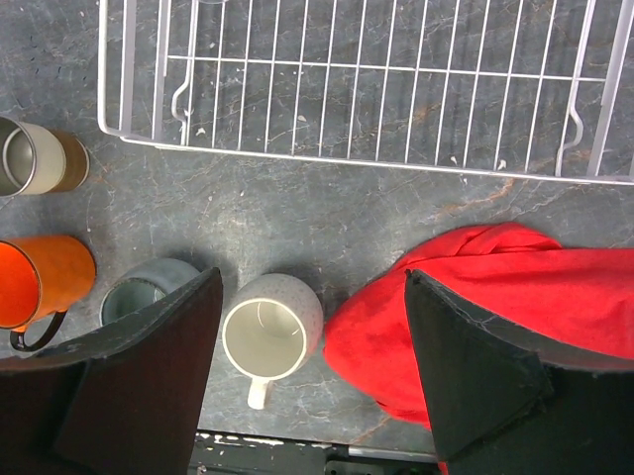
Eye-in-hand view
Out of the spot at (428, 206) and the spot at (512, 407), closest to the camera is the spot at (512, 407).
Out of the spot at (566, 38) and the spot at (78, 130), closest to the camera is the spot at (566, 38).
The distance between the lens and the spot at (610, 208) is 38 cm.
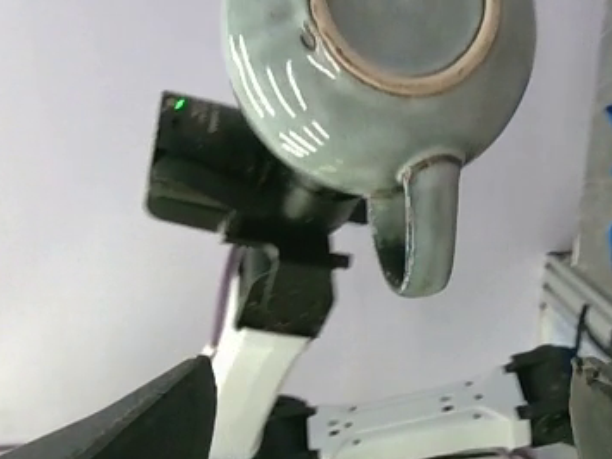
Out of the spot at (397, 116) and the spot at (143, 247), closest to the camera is the spot at (397, 116).
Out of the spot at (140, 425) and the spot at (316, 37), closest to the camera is the spot at (140, 425).
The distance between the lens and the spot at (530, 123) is 83 cm.
